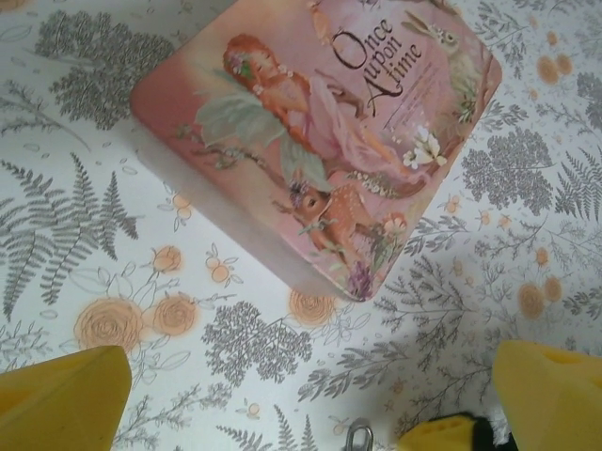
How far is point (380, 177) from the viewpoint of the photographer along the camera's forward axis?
240 mm

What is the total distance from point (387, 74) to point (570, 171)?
0.351 meters

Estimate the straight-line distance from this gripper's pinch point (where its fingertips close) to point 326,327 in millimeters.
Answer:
212

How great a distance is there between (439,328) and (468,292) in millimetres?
51

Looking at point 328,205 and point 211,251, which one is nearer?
point 328,205

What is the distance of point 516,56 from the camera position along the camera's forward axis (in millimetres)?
456

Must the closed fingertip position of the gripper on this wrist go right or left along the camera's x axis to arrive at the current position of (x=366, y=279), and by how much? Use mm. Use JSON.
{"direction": "right", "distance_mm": 36}

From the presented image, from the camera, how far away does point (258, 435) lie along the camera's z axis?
0.266m

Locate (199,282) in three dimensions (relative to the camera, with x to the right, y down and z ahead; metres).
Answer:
(-0.076, 0.041, 0.267)

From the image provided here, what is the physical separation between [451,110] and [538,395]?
0.239m

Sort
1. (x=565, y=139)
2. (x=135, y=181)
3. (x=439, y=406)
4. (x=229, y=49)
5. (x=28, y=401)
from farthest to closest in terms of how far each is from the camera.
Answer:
(x=565, y=139), (x=439, y=406), (x=135, y=181), (x=229, y=49), (x=28, y=401)

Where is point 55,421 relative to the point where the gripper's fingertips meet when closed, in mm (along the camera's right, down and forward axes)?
(-49, 3, -25)

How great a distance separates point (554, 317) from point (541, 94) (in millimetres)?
278

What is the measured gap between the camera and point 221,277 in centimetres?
27.3

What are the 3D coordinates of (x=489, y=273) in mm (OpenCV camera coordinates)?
(193, 50, 379)

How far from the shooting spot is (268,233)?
0.212 m

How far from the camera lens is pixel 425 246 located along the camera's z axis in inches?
13.86

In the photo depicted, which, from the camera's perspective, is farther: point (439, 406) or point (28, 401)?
point (439, 406)

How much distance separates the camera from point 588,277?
0.441 metres

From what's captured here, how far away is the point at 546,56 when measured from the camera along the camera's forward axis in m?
0.481

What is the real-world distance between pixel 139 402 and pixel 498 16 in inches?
22.06

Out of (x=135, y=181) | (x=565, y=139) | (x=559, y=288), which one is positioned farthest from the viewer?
(x=565, y=139)

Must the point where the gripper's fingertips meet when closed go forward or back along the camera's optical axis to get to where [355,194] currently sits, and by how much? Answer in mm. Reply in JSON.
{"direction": "forward", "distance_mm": 136}

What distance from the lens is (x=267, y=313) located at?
28.3 cm

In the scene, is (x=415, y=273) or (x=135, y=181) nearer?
(x=135, y=181)

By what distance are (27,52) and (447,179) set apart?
14.42 inches

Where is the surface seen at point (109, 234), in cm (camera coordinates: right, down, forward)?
(-13.3, 0.6, 24.9)
